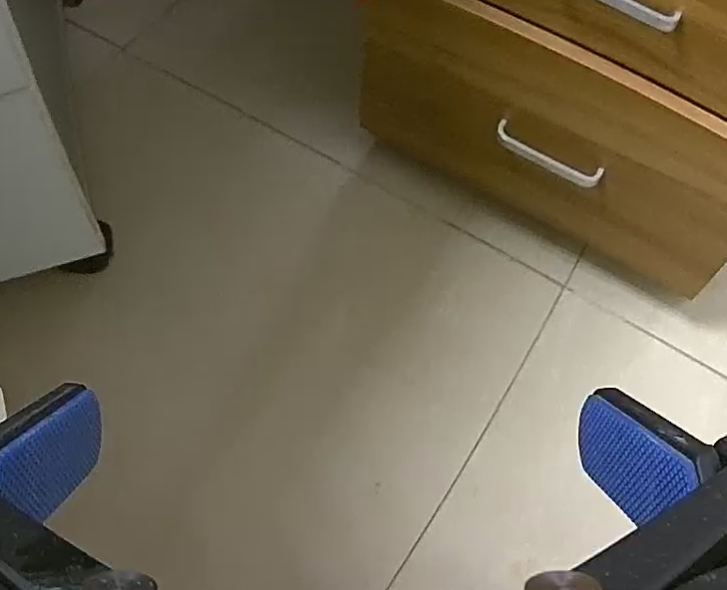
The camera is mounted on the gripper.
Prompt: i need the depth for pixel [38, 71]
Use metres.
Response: 0.511 m

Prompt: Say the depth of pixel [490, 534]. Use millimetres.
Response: 650 mm

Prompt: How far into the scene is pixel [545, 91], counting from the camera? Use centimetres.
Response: 59.9 cm

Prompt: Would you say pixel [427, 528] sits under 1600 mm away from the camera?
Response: yes

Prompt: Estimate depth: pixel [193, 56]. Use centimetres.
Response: 88.3 cm

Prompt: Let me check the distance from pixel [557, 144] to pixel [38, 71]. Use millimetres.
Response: 444 mm

